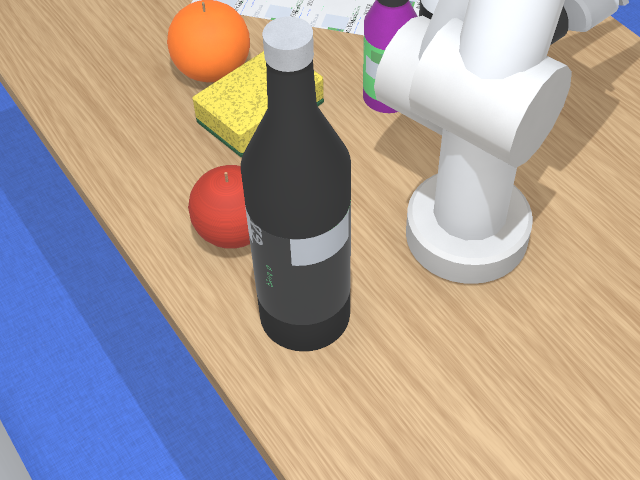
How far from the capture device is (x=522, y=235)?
2.655ft

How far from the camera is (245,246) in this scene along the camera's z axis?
2.796 ft

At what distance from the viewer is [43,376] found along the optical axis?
1510mm

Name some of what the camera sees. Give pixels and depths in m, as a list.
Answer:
- bottle [298, 200]: 0.636 m

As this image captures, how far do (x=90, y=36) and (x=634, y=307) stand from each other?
619mm

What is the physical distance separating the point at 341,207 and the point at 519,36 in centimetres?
16.6

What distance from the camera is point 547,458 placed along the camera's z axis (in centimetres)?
72.4

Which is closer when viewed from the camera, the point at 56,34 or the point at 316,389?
the point at 316,389

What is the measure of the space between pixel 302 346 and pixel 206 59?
31.6 centimetres

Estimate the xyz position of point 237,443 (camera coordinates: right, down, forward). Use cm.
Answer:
(-12.3, 30.3, 143.3)

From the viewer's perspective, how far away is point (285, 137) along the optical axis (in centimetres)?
61.5

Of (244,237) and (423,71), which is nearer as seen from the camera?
(423,71)

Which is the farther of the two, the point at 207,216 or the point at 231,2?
the point at 231,2

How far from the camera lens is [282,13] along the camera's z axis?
104.5cm

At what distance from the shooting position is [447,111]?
0.697 m

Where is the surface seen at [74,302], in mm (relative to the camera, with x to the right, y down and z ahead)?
(-407, 103, 1594)

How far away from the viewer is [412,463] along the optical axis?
0.724 metres

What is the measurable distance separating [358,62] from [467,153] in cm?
30.0
